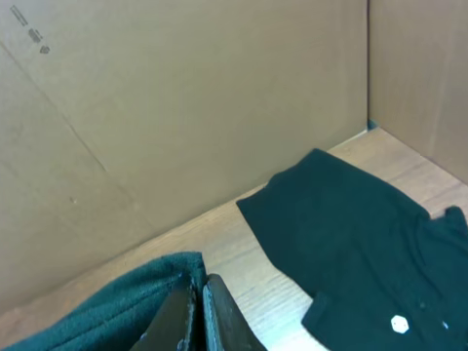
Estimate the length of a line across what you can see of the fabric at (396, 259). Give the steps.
Actual span ≈ 36.0 cm
Edge pixels: (304, 316), (464, 218)
Apparent span = √((464 - 304)² + (316 - 218)²) = 188 px
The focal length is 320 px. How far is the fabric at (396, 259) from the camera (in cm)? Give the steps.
Depth = focal length × actual span / apparent span = 320 × 36.0 / 188 = 61.3 cm
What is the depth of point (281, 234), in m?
0.719
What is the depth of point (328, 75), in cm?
73.5
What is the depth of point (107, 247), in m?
0.841
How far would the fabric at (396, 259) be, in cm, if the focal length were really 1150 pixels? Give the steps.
Depth = focal length × actual span / apparent span = 1150 × 36.0 / 188 = 220.2 cm
